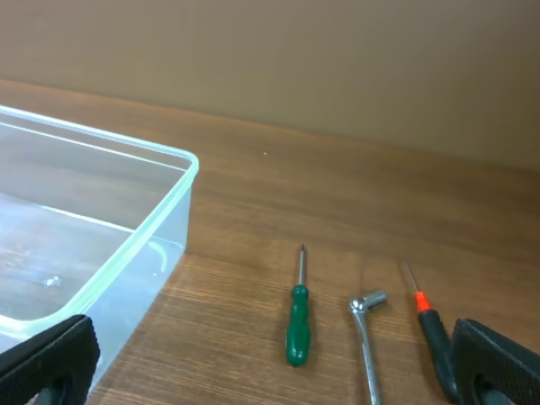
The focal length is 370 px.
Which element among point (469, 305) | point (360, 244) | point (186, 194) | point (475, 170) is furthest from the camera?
point (475, 170)

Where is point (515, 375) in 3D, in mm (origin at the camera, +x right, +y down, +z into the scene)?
(48, 34, 70)

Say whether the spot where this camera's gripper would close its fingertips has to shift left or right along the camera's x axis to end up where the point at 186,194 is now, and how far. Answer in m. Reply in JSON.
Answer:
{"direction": "left", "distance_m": 0.065}

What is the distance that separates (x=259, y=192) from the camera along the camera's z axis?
451 millimetres

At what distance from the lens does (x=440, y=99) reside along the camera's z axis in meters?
0.572

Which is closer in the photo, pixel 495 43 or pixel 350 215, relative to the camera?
pixel 350 215

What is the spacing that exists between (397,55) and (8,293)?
0.557m

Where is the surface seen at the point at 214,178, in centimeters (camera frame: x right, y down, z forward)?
(-7.0, -3.1, 46.4)

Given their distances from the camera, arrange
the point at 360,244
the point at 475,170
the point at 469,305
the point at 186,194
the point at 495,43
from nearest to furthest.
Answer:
1. the point at 186,194
2. the point at 469,305
3. the point at 360,244
4. the point at 495,43
5. the point at 475,170

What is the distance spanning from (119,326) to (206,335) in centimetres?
6.6

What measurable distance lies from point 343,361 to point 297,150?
0.345 metres

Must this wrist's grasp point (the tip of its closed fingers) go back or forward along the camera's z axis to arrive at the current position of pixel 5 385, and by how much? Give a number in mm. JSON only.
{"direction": "back", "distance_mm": 30}

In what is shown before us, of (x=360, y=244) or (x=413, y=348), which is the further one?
(x=360, y=244)

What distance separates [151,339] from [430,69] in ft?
1.735

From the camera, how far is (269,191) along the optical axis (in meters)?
0.457

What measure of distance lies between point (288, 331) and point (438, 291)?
16.5 centimetres

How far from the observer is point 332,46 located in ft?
1.795

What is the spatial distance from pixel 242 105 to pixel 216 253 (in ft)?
1.111

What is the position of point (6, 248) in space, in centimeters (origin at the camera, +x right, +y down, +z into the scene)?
(-23.5, 4.1, 32.5)

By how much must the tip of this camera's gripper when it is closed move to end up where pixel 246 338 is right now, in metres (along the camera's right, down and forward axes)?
(-0.019, 0.071, 0.189)

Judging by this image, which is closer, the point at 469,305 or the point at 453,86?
the point at 469,305

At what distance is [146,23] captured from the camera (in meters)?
0.559

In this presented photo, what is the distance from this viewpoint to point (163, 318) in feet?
0.946

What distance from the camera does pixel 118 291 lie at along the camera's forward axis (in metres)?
0.225

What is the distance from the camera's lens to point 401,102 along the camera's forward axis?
583 mm

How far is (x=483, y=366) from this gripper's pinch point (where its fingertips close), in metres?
0.049

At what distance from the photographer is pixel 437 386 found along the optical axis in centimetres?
27.0
